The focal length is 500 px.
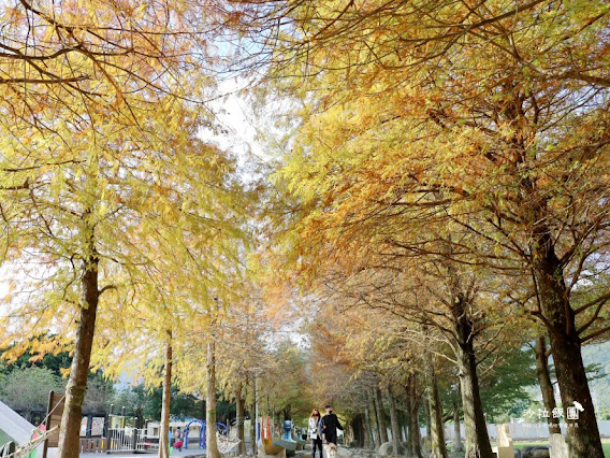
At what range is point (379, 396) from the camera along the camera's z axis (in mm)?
26856

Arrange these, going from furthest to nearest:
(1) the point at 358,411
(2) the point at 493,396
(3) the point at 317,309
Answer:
(1) the point at 358,411 > (2) the point at 493,396 > (3) the point at 317,309

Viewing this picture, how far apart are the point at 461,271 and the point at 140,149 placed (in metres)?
6.13

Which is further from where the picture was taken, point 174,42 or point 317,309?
point 317,309

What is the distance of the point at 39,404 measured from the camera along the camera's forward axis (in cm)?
3564

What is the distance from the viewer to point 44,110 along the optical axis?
5635 millimetres

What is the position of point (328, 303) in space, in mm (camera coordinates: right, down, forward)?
(586, 1902, 12744)

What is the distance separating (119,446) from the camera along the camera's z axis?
2503 cm

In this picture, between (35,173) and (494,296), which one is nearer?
(35,173)

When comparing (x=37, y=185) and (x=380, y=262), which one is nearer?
(x=37, y=185)

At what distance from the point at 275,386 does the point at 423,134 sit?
28.7 meters

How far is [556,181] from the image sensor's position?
567 cm

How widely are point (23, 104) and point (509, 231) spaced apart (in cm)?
616

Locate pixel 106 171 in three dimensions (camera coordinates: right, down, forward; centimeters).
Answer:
(-316, -92, 793)

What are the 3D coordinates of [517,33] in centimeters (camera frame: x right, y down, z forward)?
(195, -179, 462)

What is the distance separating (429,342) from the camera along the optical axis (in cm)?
1414

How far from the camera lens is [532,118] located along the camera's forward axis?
250 inches

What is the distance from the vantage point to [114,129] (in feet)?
19.9

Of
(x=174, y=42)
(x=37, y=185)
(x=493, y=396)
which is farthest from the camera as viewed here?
(x=493, y=396)

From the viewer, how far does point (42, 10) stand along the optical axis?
4.24 metres

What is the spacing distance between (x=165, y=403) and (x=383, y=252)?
28.0 ft

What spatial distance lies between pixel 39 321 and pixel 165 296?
286 centimetres

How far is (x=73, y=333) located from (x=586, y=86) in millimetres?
10781
